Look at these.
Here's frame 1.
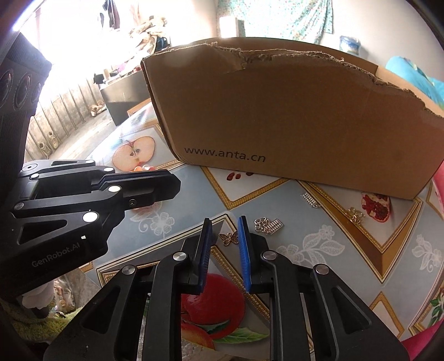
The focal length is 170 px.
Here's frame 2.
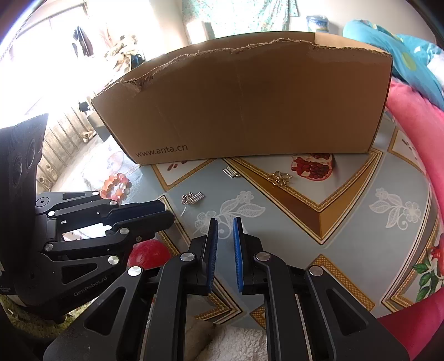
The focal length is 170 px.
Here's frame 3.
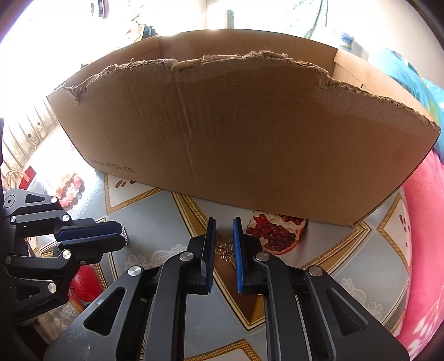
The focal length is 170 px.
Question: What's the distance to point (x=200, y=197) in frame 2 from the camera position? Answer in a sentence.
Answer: Relative to the camera, point (x=200, y=197) in frame 2 sits at a depth of 15.7 cm.

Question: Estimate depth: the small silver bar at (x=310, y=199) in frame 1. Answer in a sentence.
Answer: The small silver bar at (x=310, y=199) in frame 1 has a depth from the camera of 13.6 cm.

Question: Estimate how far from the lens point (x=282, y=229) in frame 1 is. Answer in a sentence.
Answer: The photo places point (x=282, y=229) in frame 1 at a depth of 12.3 cm.

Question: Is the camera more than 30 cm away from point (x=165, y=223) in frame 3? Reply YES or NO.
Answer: NO

